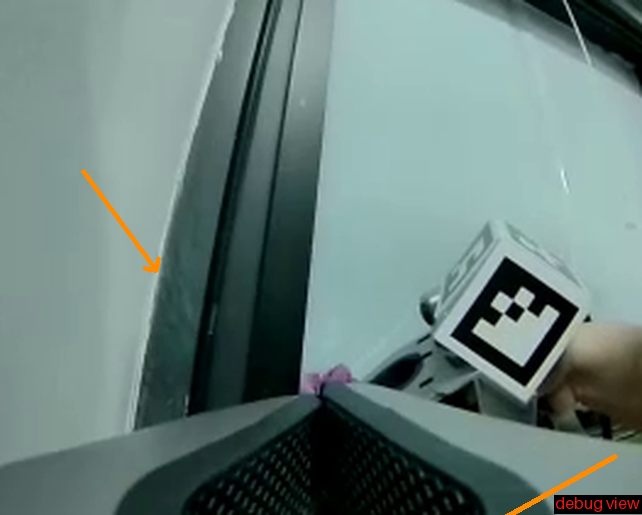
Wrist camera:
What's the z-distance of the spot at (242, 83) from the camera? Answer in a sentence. I'd say 25.9 centimetres.
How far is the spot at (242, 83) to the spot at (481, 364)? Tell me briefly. 25.0 centimetres or so.
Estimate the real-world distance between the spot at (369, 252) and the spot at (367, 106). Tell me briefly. Approximately 17.4 centimetres.
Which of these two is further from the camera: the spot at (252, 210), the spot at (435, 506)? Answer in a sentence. The spot at (252, 210) is further.
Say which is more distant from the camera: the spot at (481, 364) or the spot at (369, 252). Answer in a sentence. That's the spot at (369, 252).
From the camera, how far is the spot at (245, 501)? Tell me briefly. Somewhere near 7.6 centimetres.
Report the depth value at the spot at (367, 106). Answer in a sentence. It's about 40.1 centimetres away.
